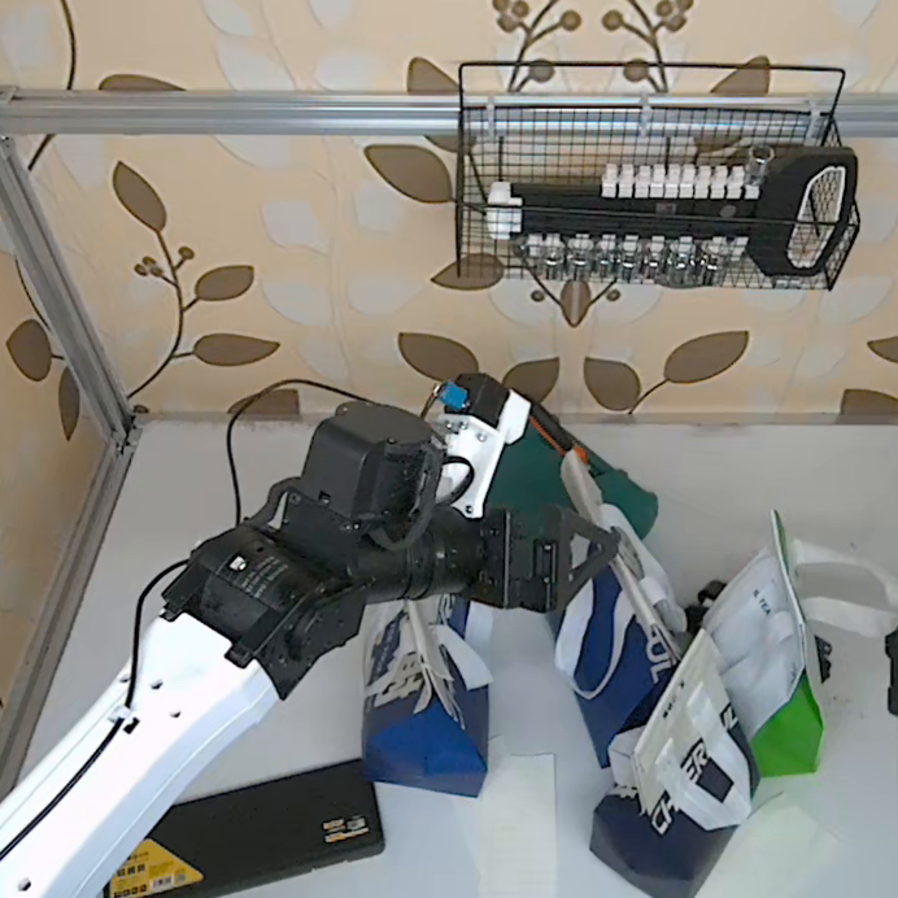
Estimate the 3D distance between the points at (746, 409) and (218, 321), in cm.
67.3
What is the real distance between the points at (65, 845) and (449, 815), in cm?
52.6
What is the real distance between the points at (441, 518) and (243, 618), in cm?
15.5
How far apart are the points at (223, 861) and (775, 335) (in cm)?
84.1
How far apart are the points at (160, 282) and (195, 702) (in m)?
0.783
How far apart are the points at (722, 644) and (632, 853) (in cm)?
20.2
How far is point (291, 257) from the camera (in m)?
1.079
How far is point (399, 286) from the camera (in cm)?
111.1
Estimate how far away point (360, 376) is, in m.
1.214
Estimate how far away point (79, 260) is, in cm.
108.6
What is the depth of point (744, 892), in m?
0.864
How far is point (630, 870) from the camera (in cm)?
81.9
